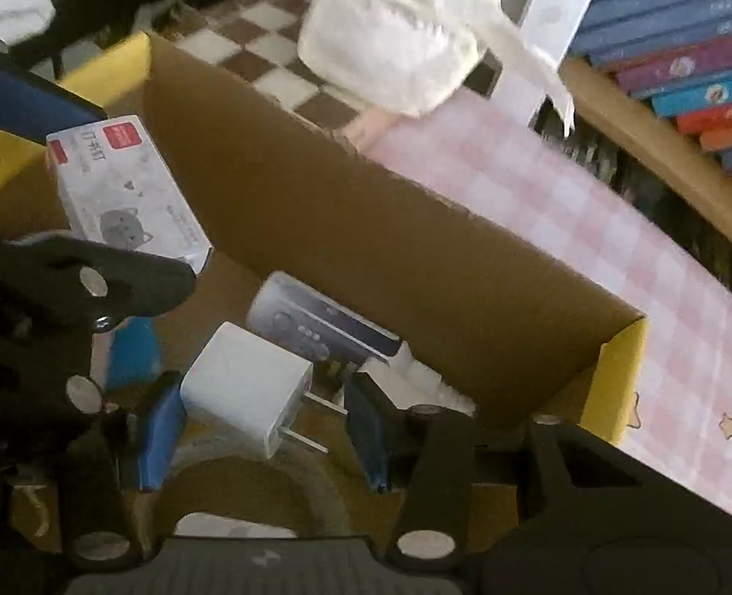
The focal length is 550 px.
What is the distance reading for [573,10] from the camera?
35.4 cm

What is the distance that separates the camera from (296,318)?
0.827ft

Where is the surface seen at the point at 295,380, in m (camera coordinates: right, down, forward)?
(-0.017, 0.021, 0.139)

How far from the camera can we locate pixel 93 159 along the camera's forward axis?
0.141 m

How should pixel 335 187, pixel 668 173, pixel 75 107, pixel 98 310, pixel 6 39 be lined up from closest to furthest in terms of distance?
pixel 98 310
pixel 75 107
pixel 335 187
pixel 6 39
pixel 668 173

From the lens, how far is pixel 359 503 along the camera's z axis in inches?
9.64

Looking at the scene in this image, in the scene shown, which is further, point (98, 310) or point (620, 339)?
point (620, 339)

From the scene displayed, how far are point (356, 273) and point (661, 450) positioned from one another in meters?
0.233

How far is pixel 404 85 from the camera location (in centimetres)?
29.7

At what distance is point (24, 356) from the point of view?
0.219 feet

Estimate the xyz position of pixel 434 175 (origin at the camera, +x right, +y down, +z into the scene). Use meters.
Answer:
(0.049, -0.083, 0.376)

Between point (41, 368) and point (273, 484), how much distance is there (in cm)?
18.4

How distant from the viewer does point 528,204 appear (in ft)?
1.270

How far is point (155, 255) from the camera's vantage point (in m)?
0.136

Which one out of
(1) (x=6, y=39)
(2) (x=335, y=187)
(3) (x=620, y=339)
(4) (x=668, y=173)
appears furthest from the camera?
(4) (x=668, y=173)

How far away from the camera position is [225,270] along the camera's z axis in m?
0.291

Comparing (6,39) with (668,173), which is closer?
(6,39)

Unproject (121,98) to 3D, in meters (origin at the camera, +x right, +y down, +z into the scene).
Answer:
(-0.105, -0.087, 0.212)

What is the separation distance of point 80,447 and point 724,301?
481 millimetres

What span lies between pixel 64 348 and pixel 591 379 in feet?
0.616

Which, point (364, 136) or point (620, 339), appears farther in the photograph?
point (364, 136)

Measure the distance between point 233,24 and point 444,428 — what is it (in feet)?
1.110

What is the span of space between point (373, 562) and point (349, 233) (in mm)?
186
